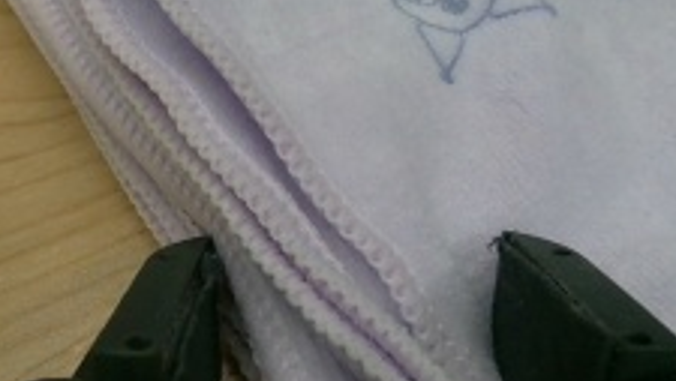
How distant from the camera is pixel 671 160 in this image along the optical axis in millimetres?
116

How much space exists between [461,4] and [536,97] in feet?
0.07

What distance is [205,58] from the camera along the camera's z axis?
0.10 metres

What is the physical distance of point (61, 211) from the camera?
0.379 ft

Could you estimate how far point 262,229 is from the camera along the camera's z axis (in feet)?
0.28

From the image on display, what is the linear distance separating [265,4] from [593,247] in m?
0.06

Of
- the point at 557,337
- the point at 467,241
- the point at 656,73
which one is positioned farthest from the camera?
the point at 656,73

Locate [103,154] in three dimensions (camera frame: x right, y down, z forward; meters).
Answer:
(-0.045, -0.007, 0.123)

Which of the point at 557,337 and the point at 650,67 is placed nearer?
the point at 557,337

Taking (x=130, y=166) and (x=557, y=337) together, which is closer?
(x=557, y=337)

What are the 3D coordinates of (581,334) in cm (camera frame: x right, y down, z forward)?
(2.7, 1.6, 7.3)

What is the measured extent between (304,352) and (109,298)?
0.139ft

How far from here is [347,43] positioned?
4.18 inches

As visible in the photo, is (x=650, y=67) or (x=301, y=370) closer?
(x=301, y=370)

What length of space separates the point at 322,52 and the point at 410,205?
0.03 metres

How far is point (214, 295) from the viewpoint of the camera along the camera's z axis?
8.7 cm

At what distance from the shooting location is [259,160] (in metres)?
0.09

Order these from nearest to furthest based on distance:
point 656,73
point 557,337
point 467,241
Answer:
1. point 557,337
2. point 467,241
3. point 656,73

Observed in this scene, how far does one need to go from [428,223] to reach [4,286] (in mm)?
71

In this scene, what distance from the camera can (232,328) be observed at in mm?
92

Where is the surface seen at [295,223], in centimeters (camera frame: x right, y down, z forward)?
(-0.6, 0.4, 8.5)

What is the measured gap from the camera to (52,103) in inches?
5.05

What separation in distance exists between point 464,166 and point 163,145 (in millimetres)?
46
